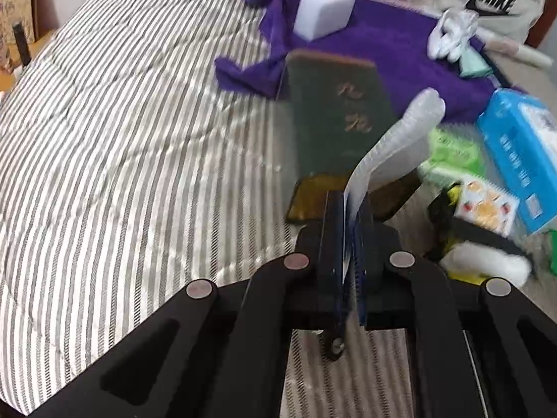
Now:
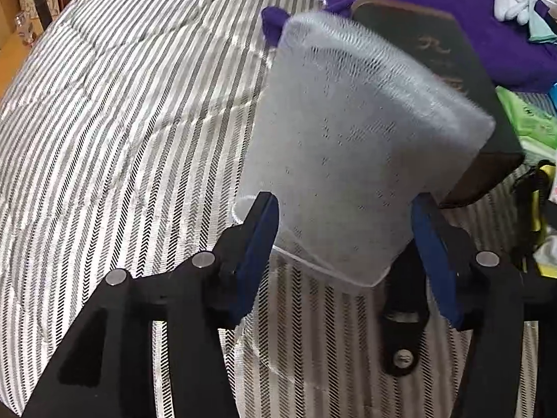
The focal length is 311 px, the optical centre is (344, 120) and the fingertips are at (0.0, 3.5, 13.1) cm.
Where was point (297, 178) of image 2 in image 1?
[240, 199]
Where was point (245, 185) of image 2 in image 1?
[199, 203]
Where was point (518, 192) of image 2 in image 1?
[431, 210]
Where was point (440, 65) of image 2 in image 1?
[350, 108]
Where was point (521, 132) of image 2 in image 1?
[435, 159]
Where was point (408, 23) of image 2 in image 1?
[330, 73]
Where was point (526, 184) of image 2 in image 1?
[437, 203]
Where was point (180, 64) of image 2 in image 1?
[147, 104]
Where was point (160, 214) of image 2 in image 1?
[133, 225]
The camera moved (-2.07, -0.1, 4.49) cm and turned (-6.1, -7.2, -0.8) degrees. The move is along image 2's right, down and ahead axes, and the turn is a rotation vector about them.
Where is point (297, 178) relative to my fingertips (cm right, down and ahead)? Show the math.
Same point in image 1: (240, 199)
Lens distortion: too large to triangulate
Depth ≈ 12.2 cm
Right of the camera = (x − centre x) × depth ÷ focal length = (297 − 344) × 12.2 ÷ 311 = -1.8 cm
Down from the camera = (y − centre y) × depth ÷ focal length = (178 − 120) × 12.2 ÷ 311 = 2.3 cm
From the fingertips = (right, down, depth) − fingertips = (-1.8, 2.3, 12.2) − (0.0, 3.5, 13.1) = (-1.8, -1.2, -0.9) cm
Between the fingers? maybe
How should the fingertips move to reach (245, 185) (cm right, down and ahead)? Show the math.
Same point in image 1: (199, 203)
Lens distortion: too large to triangulate
Depth ≈ 13.8 cm
Right of the camera ≈ -4.7 cm
Down from the camera ≈ 3.0 cm
From the fingertips = (right, down, depth) − fingertips = (-4.7, 3.0, 13.8) − (0.0, 3.5, 13.1) = (-4.7, -0.5, 0.7) cm
Between the fingers? maybe
